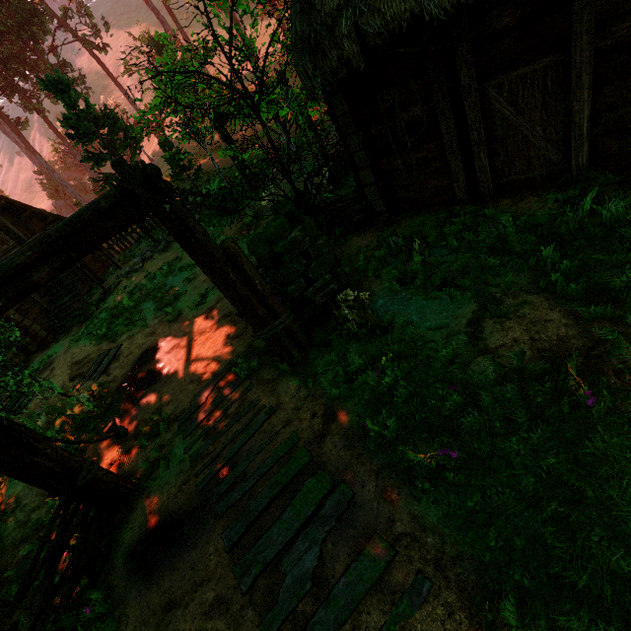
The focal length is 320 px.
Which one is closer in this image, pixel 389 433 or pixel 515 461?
pixel 515 461

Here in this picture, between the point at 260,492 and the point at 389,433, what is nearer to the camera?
the point at 389,433

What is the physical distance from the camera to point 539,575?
7.94 feet

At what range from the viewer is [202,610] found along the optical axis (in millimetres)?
3387

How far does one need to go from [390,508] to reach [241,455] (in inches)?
92.8

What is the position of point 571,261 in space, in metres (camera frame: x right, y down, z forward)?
(3.21, -0.67, 3.96)

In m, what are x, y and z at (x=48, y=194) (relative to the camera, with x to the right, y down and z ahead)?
(-35.50, -16.08, 42.00)

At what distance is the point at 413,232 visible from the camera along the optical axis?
6.69m

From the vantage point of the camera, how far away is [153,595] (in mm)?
3758

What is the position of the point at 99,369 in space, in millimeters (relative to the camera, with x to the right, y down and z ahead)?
(-6463, 1605, 9422)

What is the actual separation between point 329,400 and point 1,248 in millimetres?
19259

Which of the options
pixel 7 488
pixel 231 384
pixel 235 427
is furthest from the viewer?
pixel 7 488

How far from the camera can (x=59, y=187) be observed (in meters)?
46.2

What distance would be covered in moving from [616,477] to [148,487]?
5.96 m

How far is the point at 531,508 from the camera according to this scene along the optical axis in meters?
2.67

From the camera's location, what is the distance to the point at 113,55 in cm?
6347

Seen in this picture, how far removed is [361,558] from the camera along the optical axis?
3076 millimetres

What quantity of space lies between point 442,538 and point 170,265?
13.4 metres

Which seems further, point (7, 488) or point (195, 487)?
point (7, 488)

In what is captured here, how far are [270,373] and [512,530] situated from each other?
13.2 feet

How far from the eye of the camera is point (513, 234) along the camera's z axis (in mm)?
5004

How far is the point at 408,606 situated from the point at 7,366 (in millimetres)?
5176

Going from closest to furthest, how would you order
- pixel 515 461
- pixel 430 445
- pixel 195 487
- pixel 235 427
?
1. pixel 515 461
2. pixel 430 445
3. pixel 195 487
4. pixel 235 427
